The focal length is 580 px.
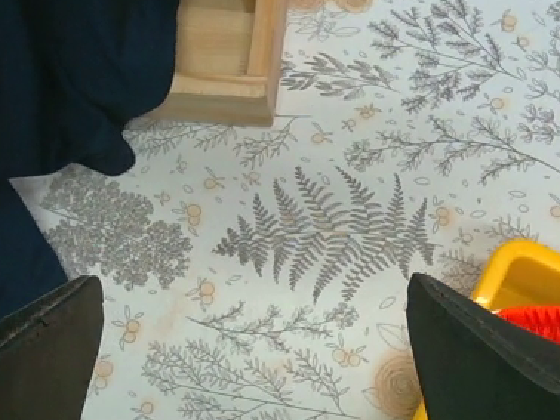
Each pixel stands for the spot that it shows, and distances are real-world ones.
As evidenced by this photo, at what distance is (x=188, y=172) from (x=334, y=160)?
111 mm

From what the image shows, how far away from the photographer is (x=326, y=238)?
425mm

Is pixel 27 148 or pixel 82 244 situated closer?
pixel 27 148

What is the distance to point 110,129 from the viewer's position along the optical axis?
39.6 centimetres

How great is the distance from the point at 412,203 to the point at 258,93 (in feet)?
0.45

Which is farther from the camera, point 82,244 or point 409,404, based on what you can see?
point 82,244

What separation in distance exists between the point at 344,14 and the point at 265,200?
0.542 ft

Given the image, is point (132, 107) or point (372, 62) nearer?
point (132, 107)

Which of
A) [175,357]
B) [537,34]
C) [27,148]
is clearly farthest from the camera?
[537,34]

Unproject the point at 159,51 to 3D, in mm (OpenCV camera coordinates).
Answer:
(-78, -103, 374)

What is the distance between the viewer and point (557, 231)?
1.350ft

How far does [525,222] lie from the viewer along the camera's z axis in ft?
1.36

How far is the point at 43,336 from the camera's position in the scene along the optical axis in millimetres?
106

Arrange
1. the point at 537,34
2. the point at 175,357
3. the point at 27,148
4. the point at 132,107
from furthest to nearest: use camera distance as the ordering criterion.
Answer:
the point at 537,34, the point at 175,357, the point at 132,107, the point at 27,148

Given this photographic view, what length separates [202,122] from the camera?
17.88 inches

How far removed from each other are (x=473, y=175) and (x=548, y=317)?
0.413ft

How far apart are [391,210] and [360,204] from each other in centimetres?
2.3

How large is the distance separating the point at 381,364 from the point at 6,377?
0.34m

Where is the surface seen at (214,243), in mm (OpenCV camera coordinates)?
(-49, 25, 432)

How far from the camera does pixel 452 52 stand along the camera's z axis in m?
0.45

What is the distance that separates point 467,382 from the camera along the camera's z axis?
107 mm

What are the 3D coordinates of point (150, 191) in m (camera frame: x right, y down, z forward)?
(-0.100, -0.014, 0.447)

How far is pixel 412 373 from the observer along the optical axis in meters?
0.40
